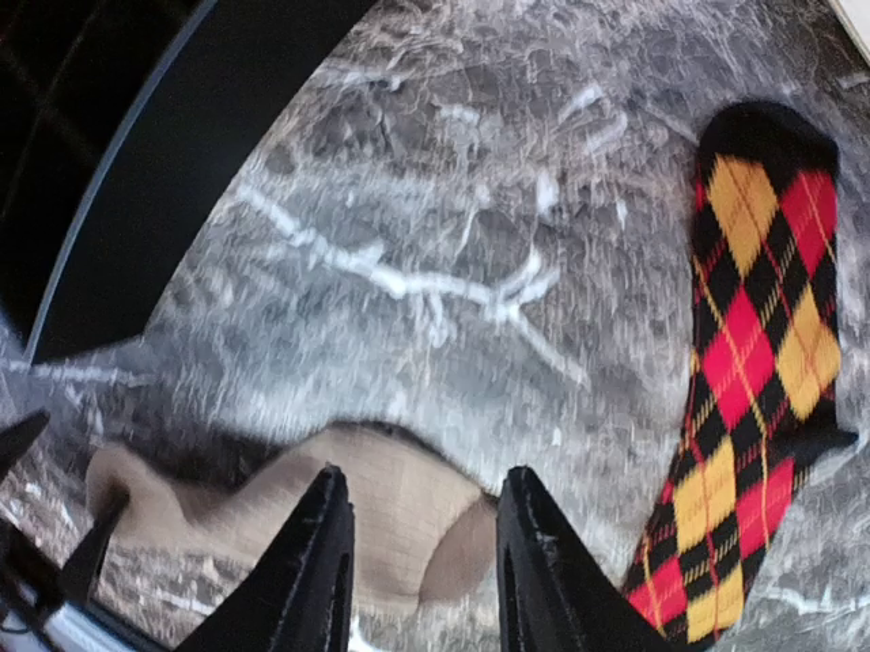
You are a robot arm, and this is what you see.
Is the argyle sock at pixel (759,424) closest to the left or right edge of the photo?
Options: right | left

right

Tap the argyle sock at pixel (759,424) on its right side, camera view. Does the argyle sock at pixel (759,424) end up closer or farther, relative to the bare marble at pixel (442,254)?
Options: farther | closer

closer

